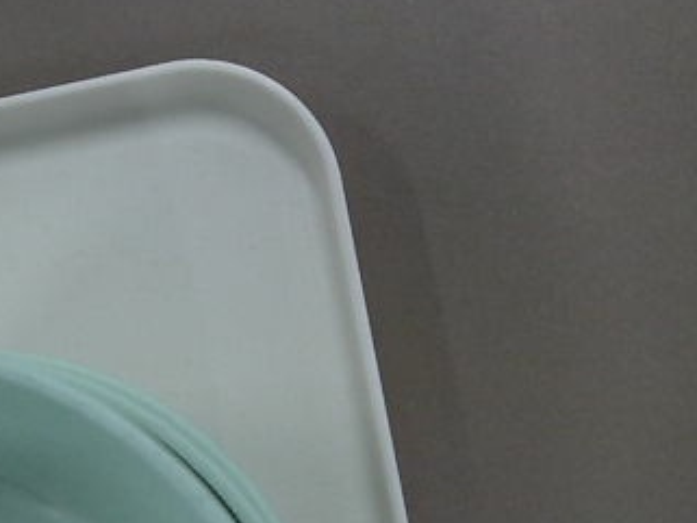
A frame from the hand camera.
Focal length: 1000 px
### I'd like the distance from the camera to pixel (170, 70).
A. 148 millimeters
B. 236 millimeters
B

### depth from camera for pixel (387, 92)
A. 169 millimeters
B. 246 millimeters
B

### Depth reading at pixel (596, 228)?
A. 74 millimeters
B. 243 millimeters
C. 134 millimeters
D. 443 millimeters
B

### Report the point-to-point distance between pixel (252, 330) and pixel (591, 335).
A. 162 millimeters
B. 79 millimeters
C. 38 millimeters
B

### i need the depth for pixel (591, 335)
A. 242 millimeters
B. 501 millimeters
A

### How long would a straight line from pixel (596, 228) to pixel (170, 70) be?
A. 60 millimeters
B. 107 millimeters
B

